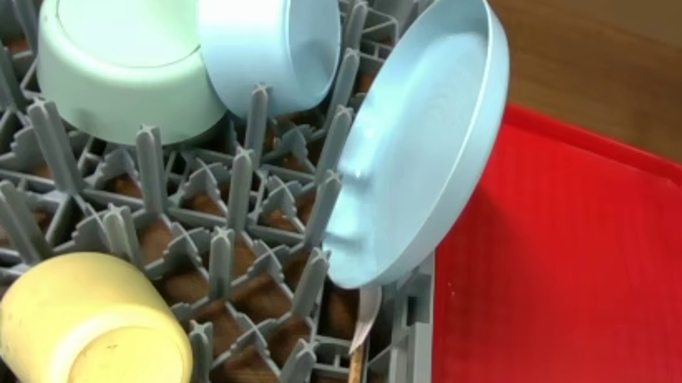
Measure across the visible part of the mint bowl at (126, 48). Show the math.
True size ≈ 9.7 cm
Edges: (37, 80), (198, 39)
Apparent size = √((198 − 37)² + (80 − 39)²) = 166 px
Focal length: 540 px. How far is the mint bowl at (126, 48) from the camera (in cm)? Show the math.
Distance from the camera = focal length × true size ÷ apparent size = 540 × 9.7 ÷ 166 = 31.6 cm
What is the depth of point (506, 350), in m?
0.403
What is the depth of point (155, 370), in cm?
22.5
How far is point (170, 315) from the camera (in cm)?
23.3
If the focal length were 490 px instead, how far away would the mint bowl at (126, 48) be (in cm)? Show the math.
Distance from the camera = focal length × true size ÷ apparent size = 490 × 9.7 ÷ 166 = 28.6 cm
